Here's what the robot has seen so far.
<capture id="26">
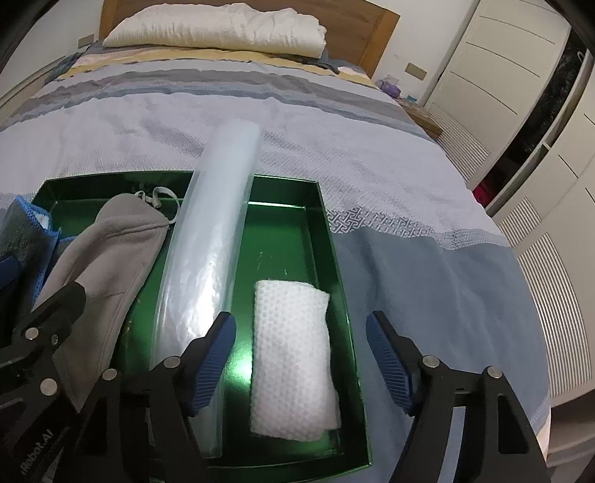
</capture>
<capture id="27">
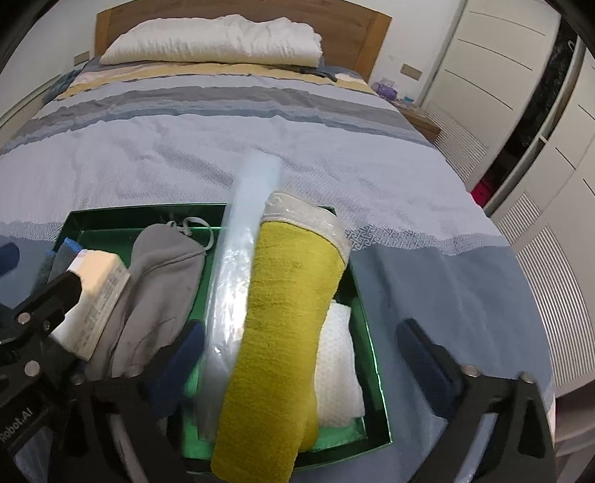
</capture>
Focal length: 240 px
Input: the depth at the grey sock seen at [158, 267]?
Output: About 17.5cm
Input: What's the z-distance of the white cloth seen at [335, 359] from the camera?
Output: About 16.3cm
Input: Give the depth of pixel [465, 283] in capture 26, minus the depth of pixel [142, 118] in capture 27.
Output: -12.3cm
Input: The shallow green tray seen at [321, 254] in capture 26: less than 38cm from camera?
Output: Yes
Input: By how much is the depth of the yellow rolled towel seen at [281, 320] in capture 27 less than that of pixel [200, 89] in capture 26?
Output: 27.3cm
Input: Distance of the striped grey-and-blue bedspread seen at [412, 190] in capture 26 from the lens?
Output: About 33.9cm
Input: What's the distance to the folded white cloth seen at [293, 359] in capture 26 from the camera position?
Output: About 13.7cm
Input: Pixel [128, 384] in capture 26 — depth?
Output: About 5.6cm
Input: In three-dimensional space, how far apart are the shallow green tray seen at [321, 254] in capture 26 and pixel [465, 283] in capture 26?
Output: About 20.8cm
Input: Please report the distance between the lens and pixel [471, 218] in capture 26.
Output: About 36.1cm
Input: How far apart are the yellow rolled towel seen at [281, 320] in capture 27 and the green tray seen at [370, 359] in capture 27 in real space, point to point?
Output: About 8.9cm
